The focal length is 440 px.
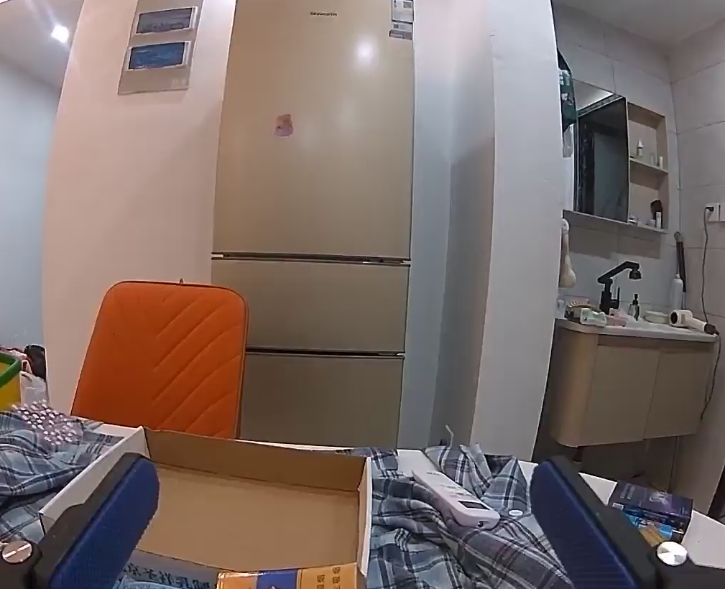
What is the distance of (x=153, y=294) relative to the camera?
0.742m

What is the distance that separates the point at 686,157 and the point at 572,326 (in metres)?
1.289

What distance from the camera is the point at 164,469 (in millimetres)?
399

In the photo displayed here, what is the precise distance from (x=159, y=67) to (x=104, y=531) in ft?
6.395

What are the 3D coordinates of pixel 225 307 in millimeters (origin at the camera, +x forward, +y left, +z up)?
(705, 226, -20)

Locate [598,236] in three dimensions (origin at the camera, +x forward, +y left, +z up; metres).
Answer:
(1.734, -1.038, 0.270)

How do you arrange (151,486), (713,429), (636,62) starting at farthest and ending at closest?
(636,62), (713,429), (151,486)

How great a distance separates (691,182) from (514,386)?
1.458 m

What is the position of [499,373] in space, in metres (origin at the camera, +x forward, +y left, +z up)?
(1.292, -0.422, -0.235)

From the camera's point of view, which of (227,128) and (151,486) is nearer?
(151,486)

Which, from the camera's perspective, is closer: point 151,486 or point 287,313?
point 151,486

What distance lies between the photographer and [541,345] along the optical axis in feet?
4.251

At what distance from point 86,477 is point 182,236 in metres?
1.442

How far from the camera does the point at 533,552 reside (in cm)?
26.0

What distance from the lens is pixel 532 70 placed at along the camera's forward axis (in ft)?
4.035

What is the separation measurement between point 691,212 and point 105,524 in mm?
2338

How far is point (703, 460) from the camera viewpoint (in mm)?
1428

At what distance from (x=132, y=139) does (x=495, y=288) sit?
149.0 centimetres

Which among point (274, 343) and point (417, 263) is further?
point (417, 263)

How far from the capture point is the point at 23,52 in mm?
2075

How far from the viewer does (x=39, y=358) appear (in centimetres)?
237.1

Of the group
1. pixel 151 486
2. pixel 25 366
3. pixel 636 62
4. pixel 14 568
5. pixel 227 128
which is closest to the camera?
pixel 14 568

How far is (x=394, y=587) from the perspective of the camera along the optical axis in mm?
267
